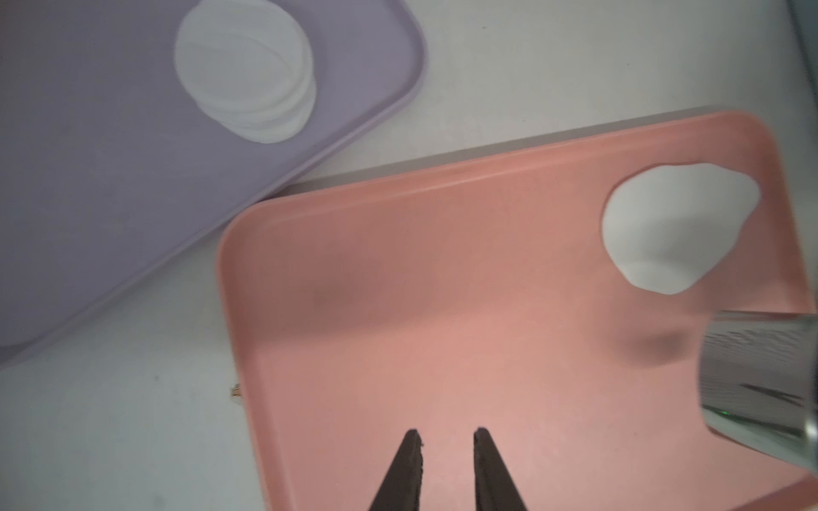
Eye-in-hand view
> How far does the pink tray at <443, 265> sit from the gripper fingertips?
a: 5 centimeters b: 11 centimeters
b
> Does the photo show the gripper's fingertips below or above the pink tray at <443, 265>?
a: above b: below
b
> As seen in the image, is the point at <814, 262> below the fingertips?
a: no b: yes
a
